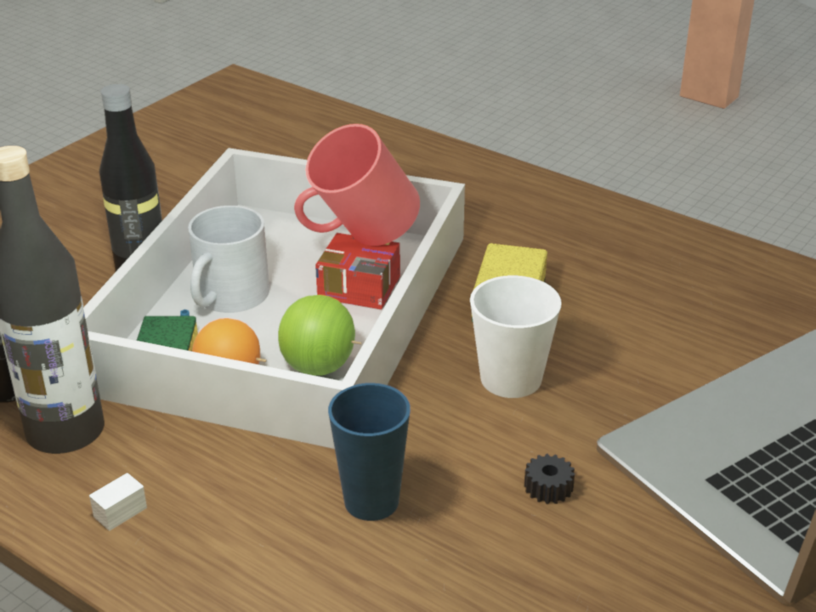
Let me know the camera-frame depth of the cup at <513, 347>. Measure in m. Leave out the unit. 1.21
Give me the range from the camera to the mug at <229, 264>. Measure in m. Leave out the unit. 1.34
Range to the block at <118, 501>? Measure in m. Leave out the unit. 1.11
